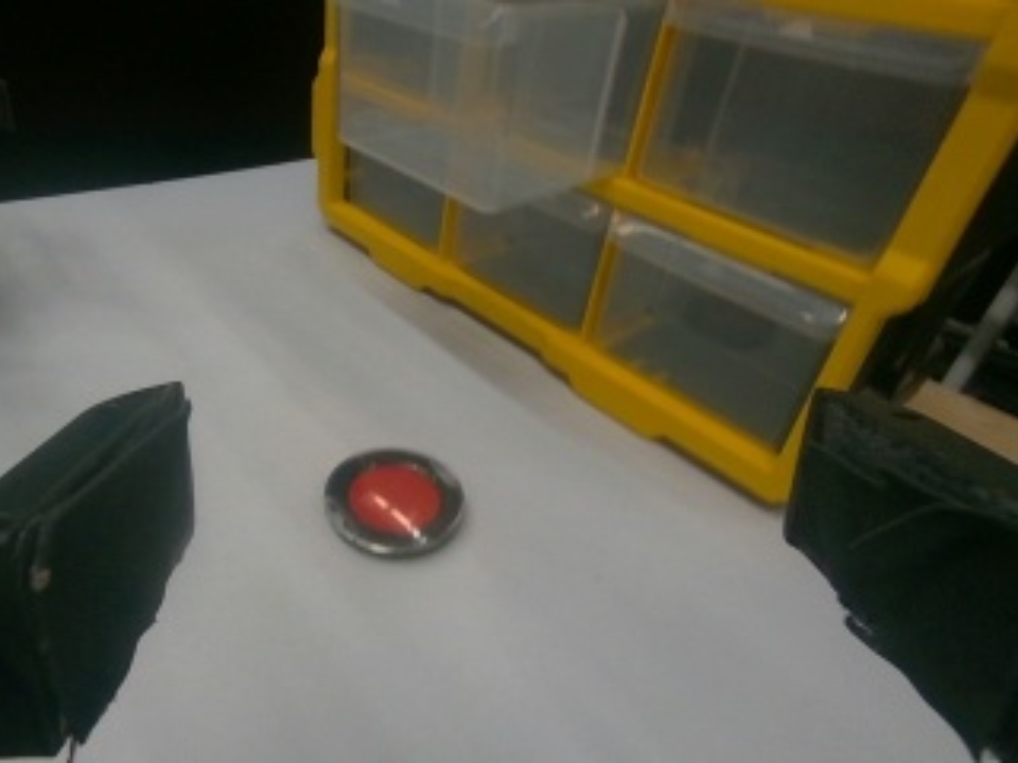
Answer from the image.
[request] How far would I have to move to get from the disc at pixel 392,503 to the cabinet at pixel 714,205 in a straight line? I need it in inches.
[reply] approx. 7.7 inches
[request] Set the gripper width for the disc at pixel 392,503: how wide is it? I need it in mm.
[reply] approx. 58 millimetres
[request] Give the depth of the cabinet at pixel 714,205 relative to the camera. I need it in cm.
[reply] approx. 30.6 centimetres
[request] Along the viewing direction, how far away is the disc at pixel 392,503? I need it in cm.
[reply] approx. 30.0 centimetres
